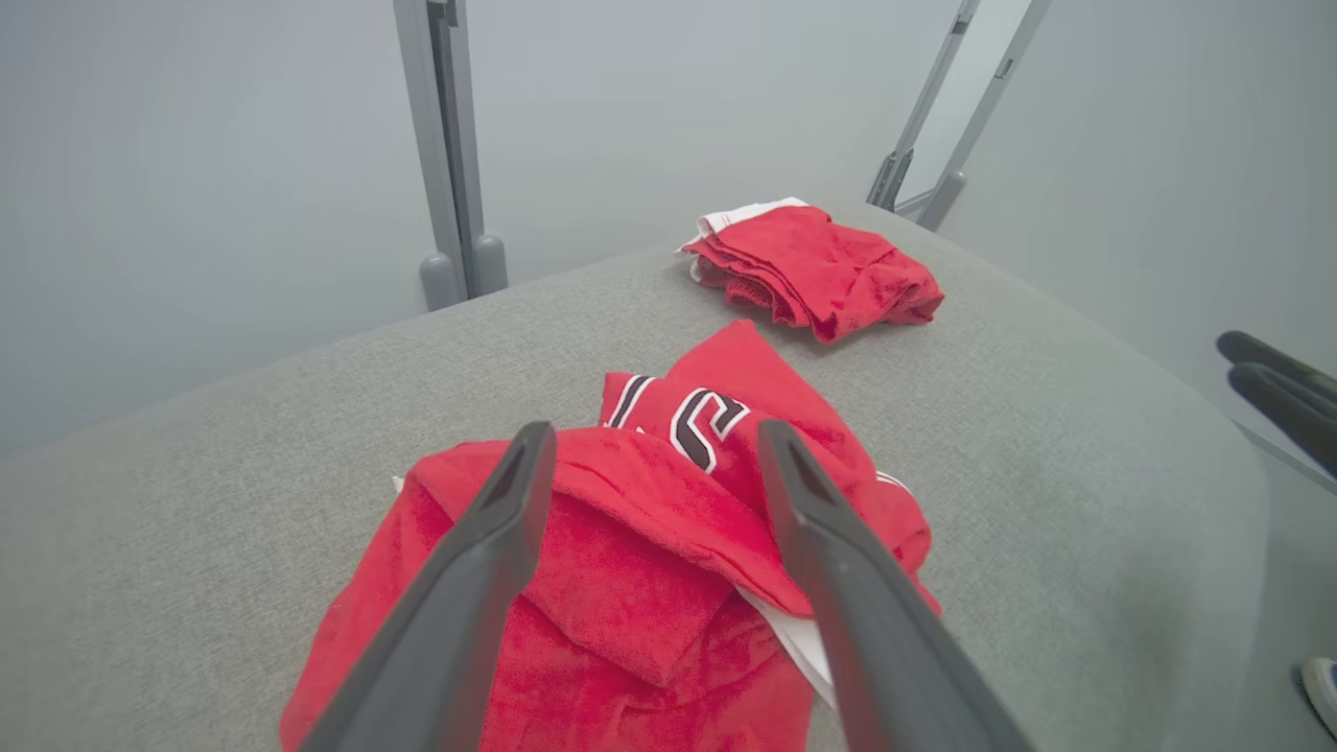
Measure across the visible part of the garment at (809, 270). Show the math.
Physical size ≈ 19.3 cm
Edge pixels: (698, 222), (926, 321)
Size in the image = √((926 - 698)² + (321 - 222)²) = 249 px
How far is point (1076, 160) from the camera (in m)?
0.880
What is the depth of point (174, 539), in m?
0.214
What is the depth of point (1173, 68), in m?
0.724
